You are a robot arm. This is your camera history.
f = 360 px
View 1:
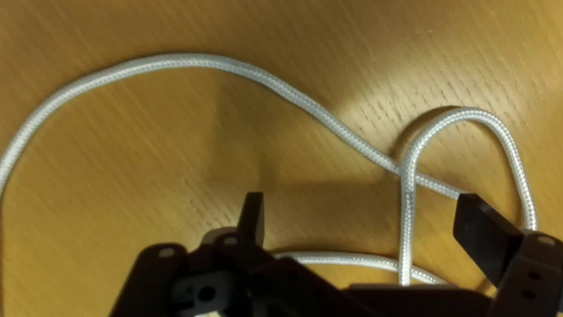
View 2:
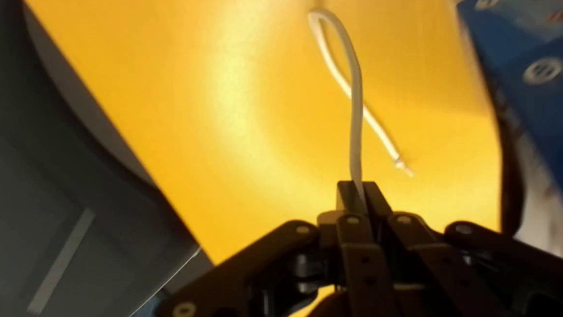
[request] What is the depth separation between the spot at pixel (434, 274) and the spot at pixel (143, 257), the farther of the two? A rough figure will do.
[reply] 504 millimeters
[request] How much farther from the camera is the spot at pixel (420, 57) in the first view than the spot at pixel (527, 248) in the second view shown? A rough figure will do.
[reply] 59 millimeters
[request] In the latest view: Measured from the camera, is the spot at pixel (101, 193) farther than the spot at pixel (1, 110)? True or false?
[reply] true
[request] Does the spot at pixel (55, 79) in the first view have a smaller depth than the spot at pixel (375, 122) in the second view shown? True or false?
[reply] true
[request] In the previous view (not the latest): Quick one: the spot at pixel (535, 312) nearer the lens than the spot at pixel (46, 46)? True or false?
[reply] true
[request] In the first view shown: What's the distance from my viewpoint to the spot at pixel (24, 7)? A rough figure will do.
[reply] 161 millimeters
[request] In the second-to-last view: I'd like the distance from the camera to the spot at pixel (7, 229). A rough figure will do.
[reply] 183 millimeters
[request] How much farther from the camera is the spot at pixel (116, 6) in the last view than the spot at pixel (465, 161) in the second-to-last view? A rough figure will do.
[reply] 147 millimeters
